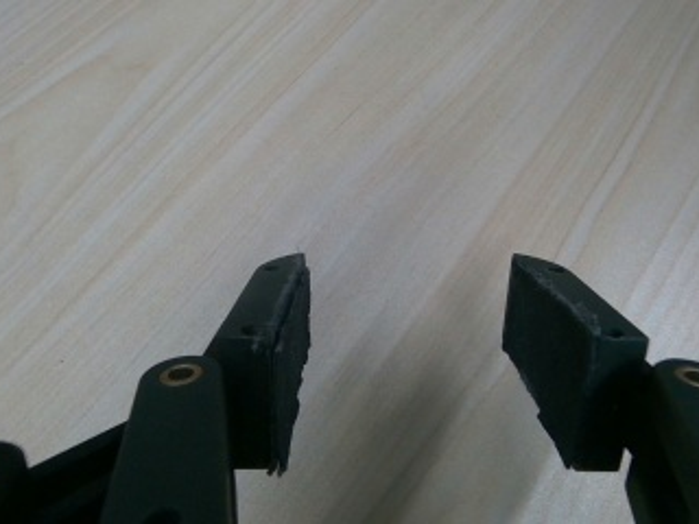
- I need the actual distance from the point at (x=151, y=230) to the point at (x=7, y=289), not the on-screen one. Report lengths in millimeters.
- 46mm.
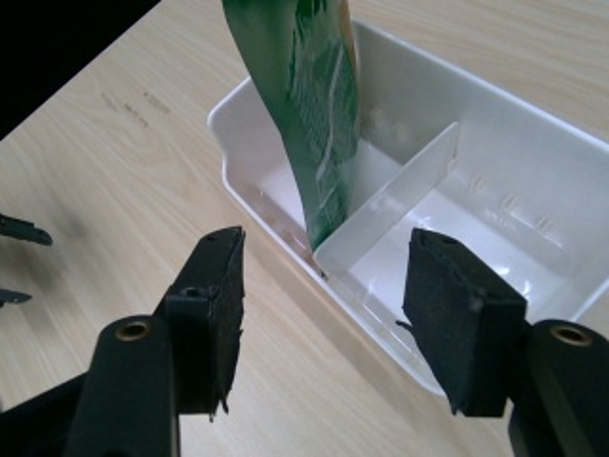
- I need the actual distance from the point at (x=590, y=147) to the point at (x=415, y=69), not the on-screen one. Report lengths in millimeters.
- 111mm.
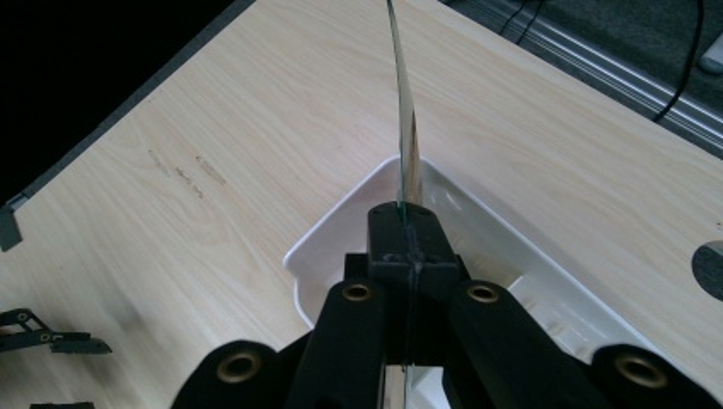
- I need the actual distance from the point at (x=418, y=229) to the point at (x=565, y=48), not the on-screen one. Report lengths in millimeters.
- 1200mm.
